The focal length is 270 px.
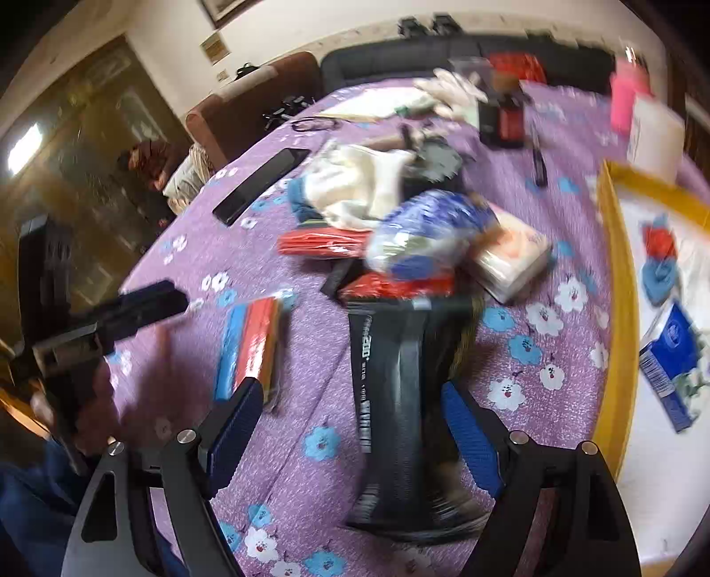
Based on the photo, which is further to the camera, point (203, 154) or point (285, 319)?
point (203, 154)

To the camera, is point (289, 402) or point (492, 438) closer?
point (492, 438)

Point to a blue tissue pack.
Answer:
(670, 355)

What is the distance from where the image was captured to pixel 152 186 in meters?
1.833

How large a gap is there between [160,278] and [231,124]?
1.258 m

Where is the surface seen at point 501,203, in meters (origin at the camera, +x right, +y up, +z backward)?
(0.129, 0.089, -0.196)

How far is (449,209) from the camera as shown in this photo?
0.137 meters

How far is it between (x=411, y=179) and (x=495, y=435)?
16.5 cm

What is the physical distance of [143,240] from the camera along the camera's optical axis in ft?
7.890

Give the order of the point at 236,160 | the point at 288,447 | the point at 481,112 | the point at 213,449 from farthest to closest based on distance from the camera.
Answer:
the point at 236,160, the point at 481,112, the point at 288,447, the point at 213,449

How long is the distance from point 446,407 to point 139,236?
11.249 feet

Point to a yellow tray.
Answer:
(616, 310)

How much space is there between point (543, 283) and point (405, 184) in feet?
0.387

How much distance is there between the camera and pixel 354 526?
0.360 feet

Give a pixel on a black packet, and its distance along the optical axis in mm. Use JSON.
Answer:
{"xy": [395, 390], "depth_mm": 105}

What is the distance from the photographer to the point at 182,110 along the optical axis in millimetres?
2114

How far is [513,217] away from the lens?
0.158 m

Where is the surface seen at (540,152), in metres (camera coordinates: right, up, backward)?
(0.212, 0.172, -0.213)

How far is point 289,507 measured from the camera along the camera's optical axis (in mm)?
127

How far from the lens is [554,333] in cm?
13.1
